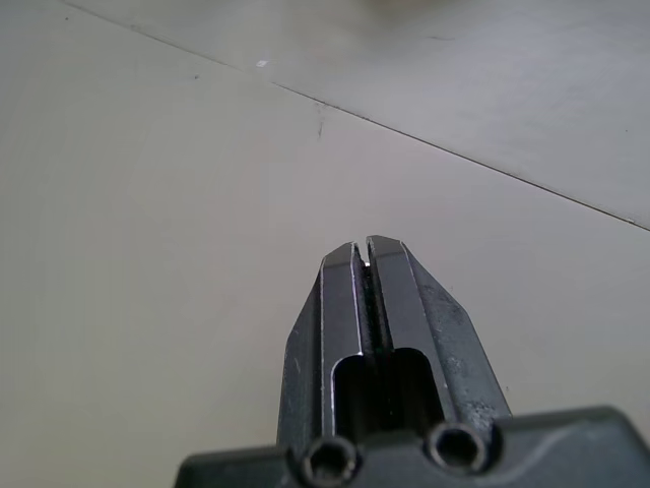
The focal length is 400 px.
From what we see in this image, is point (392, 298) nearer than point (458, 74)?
Yes

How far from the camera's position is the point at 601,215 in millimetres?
134

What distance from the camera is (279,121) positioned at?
0.609 ft

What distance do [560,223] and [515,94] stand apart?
0.214 feet

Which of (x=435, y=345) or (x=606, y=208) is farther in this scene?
(x=606, y=208)

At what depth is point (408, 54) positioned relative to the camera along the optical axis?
0.629ft

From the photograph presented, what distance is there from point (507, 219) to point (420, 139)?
4.9 cm

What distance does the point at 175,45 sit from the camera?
0.235m

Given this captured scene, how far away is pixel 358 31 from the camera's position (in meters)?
0.207

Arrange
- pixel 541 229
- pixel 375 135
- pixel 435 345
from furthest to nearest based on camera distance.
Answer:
pixel 375 135 → pixel 541 229 → pixel 435 345

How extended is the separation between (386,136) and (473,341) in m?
0.123

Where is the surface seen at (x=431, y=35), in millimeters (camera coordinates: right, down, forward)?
(53, -102, 196)

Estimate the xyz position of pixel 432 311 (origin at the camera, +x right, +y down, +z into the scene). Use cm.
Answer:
(1.8, 1.2, 6.6)

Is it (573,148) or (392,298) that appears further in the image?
(573,148)

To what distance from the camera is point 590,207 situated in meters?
0.136

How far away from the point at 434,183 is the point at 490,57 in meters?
0.077

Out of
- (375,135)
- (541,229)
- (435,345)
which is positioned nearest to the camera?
(435,345)

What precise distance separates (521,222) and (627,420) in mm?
99

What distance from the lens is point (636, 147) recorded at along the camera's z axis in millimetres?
145

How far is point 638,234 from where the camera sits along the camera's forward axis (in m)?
0.129

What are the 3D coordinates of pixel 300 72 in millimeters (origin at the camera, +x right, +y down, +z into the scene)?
(-13, -85, 200)

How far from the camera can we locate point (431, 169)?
156 millimetres

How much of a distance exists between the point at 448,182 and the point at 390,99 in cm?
5.3
